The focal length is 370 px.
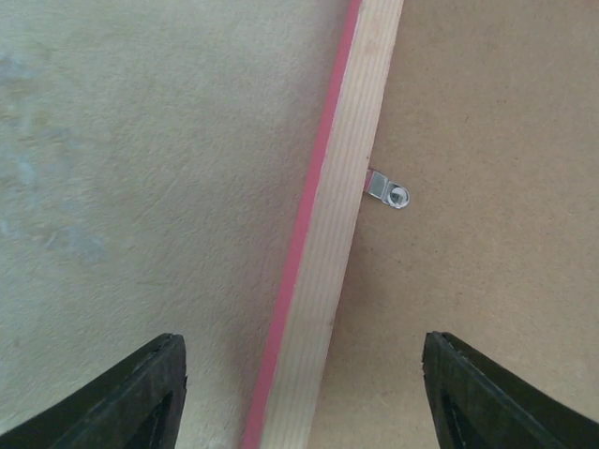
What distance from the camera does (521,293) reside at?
0.430 feet

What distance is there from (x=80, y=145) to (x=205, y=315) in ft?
0.212

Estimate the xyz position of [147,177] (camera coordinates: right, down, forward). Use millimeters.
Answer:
(-48, -15, 115)

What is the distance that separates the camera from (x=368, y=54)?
116 millimetres

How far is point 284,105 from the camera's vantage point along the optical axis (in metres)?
0.127

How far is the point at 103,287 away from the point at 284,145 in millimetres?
73

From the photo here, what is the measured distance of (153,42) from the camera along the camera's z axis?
0.118 m

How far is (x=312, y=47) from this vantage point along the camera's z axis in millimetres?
132

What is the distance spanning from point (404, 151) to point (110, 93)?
9.7 centimetres

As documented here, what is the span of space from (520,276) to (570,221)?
1.27 inches

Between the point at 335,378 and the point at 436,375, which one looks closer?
the point at 436,375

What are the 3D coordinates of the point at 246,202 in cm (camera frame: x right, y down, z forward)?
(-1.8, -0.7, 12.1)

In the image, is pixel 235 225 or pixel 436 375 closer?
pixel 436 375

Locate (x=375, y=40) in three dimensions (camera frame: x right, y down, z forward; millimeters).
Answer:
(24, -59, 117)

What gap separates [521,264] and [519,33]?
0.295 ft

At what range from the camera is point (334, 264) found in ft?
0.361

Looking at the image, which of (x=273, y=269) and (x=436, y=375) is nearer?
(x=436, y=375)

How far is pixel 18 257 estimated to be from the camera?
4.11 inches

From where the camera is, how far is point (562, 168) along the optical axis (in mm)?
141

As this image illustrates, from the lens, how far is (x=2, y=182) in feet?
0.345
